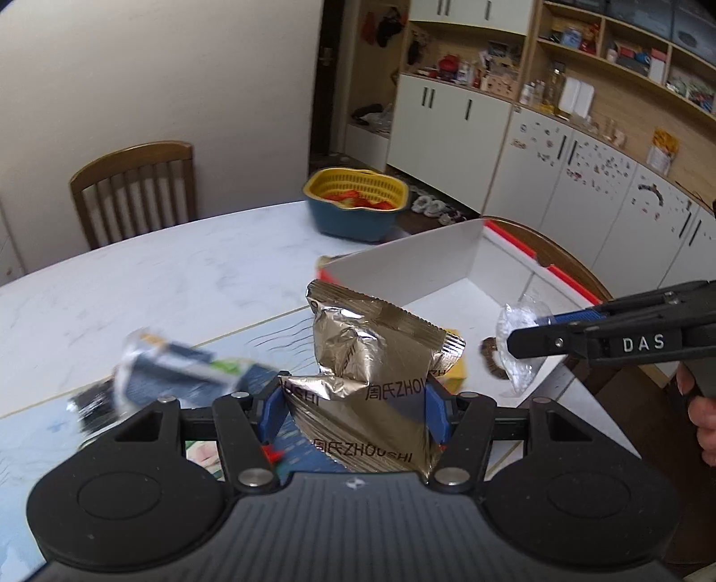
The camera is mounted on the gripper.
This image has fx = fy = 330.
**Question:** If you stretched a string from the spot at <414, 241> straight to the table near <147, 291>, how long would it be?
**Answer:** About 372 mm apart.

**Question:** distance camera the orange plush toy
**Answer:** I don't see the orange plush toy anywhere in the frame.

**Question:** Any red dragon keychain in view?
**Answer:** no

